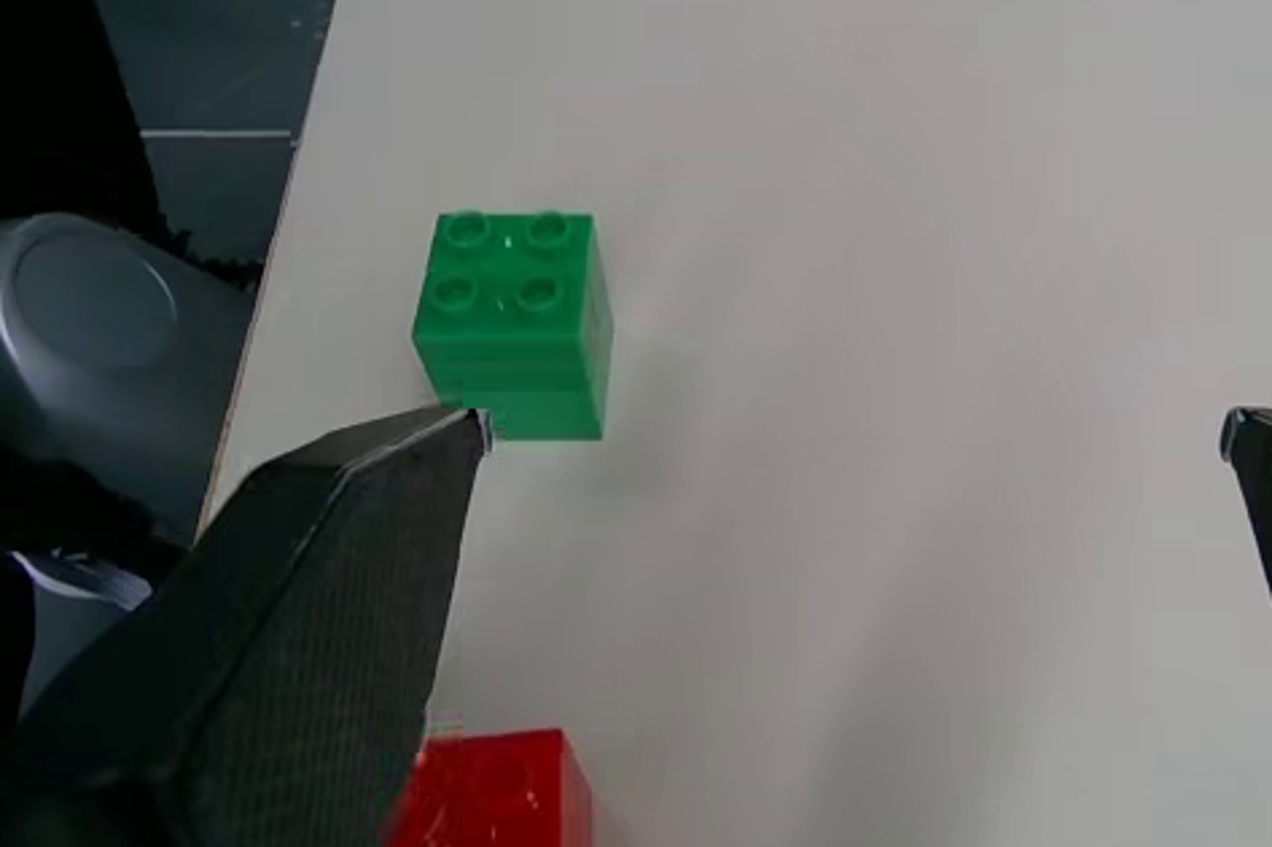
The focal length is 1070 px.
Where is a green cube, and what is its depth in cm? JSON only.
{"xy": [514, 315], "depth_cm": 19.2}
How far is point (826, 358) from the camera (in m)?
0.229
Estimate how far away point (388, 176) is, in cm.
25.9
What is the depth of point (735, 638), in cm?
19.3
